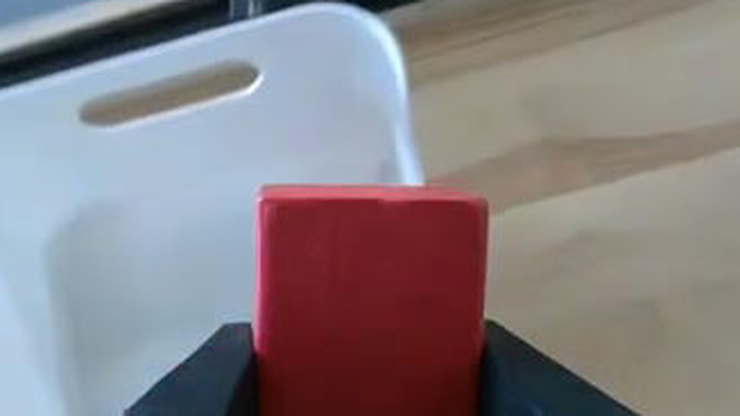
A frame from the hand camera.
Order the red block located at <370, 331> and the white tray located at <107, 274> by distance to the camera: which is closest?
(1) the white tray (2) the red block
(2)
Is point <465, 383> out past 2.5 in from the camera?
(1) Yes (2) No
(1)
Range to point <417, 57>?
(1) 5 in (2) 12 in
(2)
